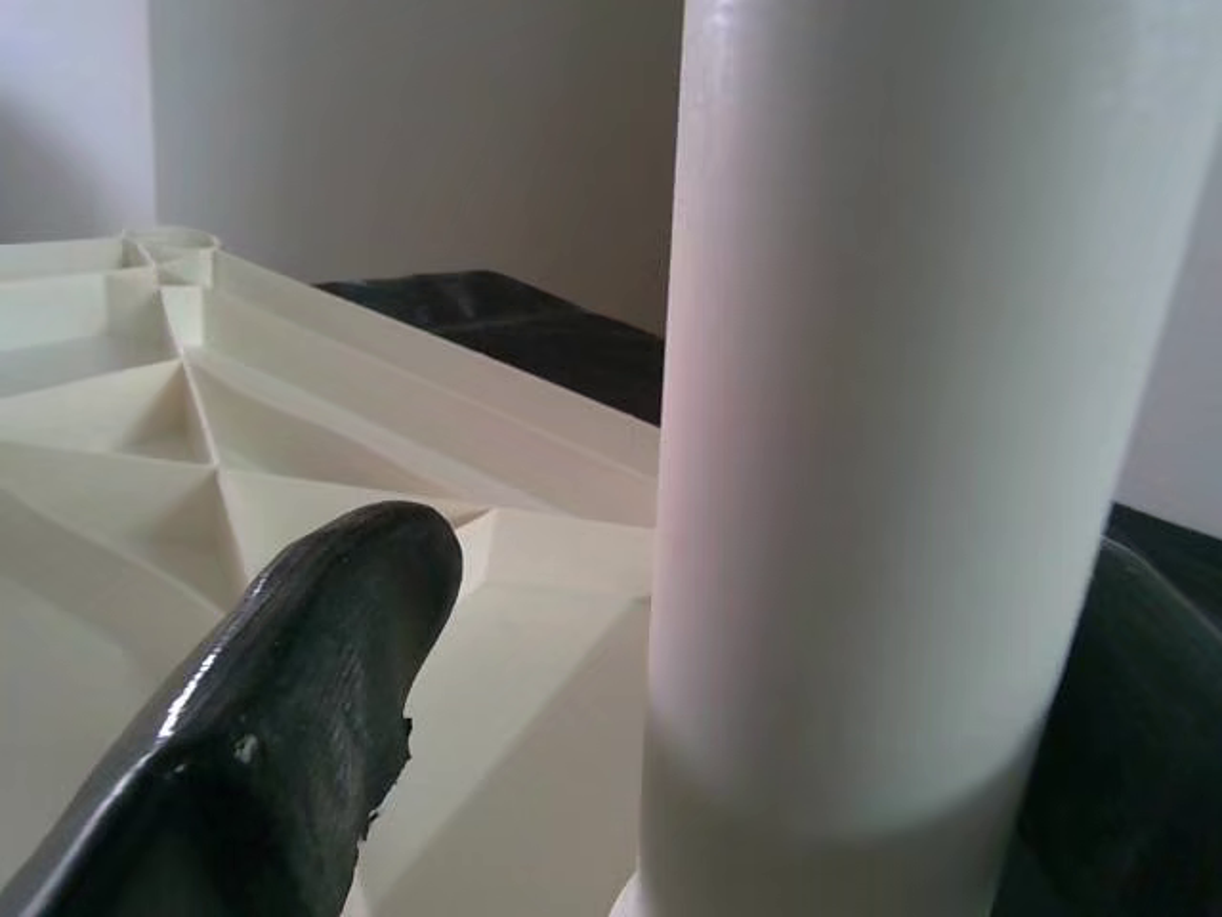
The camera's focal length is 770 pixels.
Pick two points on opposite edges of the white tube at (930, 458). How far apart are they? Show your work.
Physical size ≈ 3.7 cm
Endpoints: (662, 438), (1115, 473)
Size in the image = sqrt((1115 - 662)^2 + (473 - 438)^2) = 454 px
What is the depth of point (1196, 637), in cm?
6.1
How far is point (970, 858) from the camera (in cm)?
6.9
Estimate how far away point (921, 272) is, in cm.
5.2
